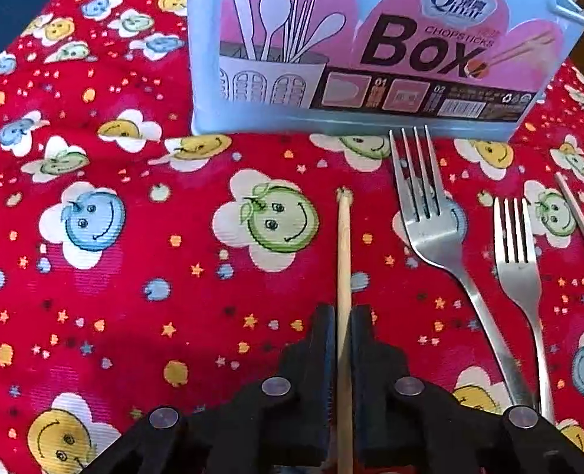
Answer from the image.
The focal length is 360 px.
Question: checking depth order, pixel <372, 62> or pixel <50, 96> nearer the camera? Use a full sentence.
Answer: Depth-wise, of pixel <372, 62> and pixel <50, 96>, the nearer is pixel <372, 62>.

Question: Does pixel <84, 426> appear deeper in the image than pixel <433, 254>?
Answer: no

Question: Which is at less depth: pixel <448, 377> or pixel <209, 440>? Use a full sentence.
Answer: From the camera's viewpoint, the closer of pixel <448, 377> and pixel <209, 440> is pixel <209, 440>.

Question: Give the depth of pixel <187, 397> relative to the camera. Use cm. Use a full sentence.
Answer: The distance from the camera to pixel <187, 397> is 11.0 centimetres.

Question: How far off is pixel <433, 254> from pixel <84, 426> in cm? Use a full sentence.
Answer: A string stretched from pixel <84, 426> to pixel <433, 254> would measure 15.0 centimetres.

